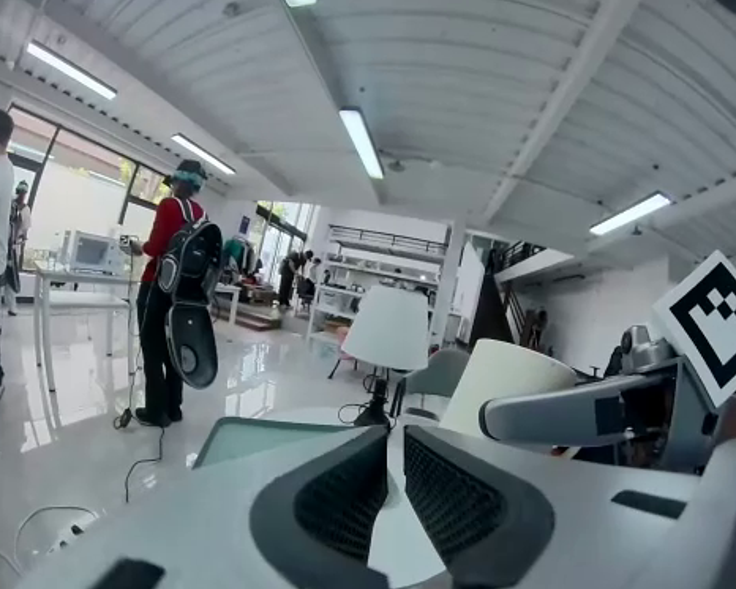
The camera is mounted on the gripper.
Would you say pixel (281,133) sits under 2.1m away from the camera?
no

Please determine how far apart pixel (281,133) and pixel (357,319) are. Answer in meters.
3.41m

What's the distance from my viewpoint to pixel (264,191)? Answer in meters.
4.69m

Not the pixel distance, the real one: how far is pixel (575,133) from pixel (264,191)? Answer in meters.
5.18m

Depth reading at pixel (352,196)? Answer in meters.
4.37m

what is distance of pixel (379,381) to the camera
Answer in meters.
0.58m

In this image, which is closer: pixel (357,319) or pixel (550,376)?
pixel (550,376)

